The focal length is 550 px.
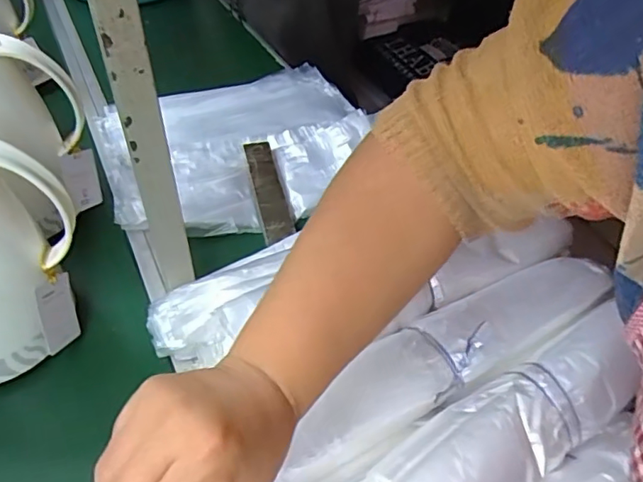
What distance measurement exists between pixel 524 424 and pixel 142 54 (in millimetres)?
395

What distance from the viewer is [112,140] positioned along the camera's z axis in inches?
32.43

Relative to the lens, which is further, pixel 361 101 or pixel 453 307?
pixel 361 101

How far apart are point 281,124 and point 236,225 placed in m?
0.24

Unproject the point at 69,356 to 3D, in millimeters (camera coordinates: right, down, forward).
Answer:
(-261, 119, 552)

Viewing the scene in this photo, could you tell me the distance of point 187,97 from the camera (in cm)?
90.6

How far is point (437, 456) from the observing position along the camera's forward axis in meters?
0.39

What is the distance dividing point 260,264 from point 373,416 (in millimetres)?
175

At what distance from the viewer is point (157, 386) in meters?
0.27

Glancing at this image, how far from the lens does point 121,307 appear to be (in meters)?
0.59

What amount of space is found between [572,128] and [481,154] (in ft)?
0.18

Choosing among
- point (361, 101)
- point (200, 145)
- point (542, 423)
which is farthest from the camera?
point (361, 101)

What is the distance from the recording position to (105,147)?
82.1 centimetres

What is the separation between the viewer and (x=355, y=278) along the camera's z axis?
12.61 inches

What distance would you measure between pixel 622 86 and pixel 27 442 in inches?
21.76

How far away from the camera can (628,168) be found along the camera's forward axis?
276mm

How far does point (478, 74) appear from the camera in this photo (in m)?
0.32

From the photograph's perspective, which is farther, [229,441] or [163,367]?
[163,367]

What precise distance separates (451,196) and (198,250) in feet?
1.32

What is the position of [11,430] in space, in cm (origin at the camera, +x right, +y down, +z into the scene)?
(-29.6, 18.1, 50.5)

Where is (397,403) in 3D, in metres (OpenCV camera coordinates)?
(0.058, 0.127, 0.430)

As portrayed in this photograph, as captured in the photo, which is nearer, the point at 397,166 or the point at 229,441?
the point at 229,441

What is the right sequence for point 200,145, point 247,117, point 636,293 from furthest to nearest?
point 247,117 > point 200,145 > point 636,293
